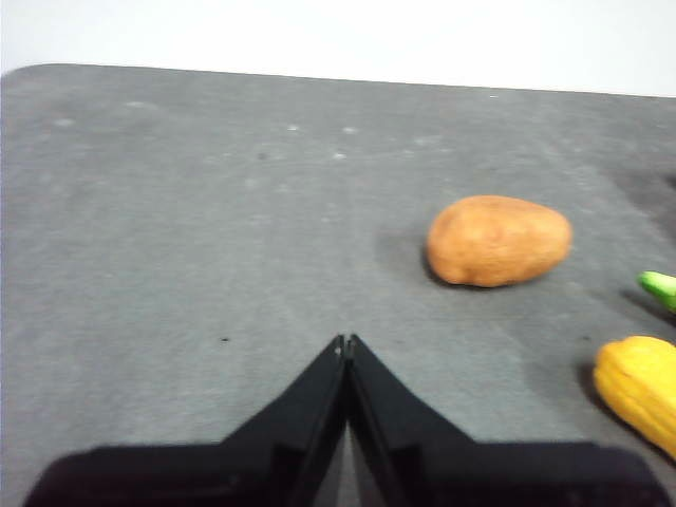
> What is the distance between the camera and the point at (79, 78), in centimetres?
62.2 centimetres.
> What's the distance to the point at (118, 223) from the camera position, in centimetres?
36.3 centimetres.
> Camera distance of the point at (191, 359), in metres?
0.263 metres.
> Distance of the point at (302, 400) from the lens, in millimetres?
93 millimetres.
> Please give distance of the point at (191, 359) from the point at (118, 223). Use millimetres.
156 millimetres.
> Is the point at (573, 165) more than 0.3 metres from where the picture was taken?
Yes.
